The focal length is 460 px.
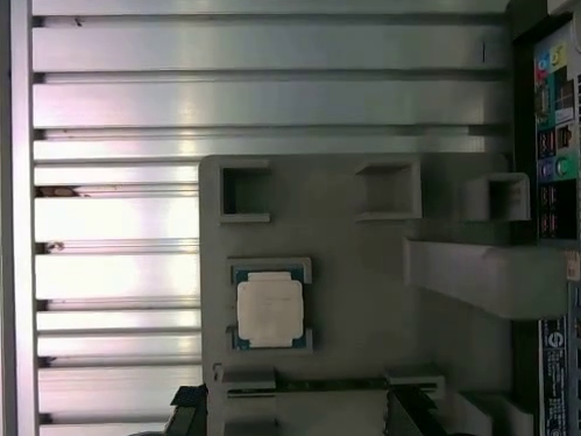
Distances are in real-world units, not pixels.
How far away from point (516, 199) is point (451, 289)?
0.09m

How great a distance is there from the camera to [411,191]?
0.944ft

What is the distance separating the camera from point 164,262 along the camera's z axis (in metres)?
0.32

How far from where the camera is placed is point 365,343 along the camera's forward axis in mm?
320

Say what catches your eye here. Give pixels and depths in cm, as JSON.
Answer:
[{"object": "cpu", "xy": [269, 309], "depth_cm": 30.0}]

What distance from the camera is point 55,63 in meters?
0.31

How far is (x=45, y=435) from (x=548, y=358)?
0.35 metres

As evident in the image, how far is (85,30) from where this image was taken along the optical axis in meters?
0.32

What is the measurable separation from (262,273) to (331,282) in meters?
0.05

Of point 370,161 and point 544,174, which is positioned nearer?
point 370,161

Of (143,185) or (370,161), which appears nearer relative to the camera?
(370,161)

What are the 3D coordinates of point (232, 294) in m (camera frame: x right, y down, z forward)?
(-0.040, 0.052, 0.313)

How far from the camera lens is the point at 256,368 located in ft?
1.03

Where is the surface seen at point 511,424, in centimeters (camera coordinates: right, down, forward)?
(14.4, 13.4, 30.1)

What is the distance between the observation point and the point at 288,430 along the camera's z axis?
315mm

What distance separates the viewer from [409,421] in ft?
0.42

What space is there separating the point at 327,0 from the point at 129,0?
0.458ft
